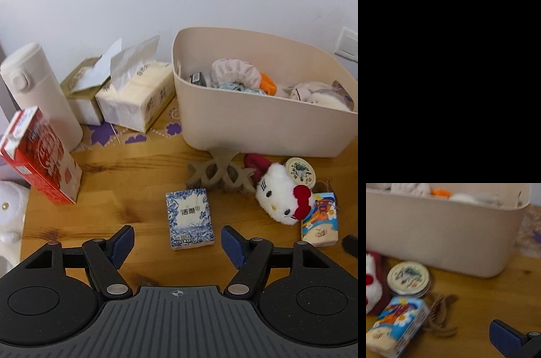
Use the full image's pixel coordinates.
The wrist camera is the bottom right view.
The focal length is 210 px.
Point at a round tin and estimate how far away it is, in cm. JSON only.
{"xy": [409, 278], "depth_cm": 24.2}
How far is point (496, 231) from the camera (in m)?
0.194
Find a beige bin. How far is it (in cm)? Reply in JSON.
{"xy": [426, 232], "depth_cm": 22.2}
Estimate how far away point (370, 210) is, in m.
0.222
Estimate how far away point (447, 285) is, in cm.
25.8
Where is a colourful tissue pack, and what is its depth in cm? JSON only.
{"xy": [395, 328], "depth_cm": 18.2}
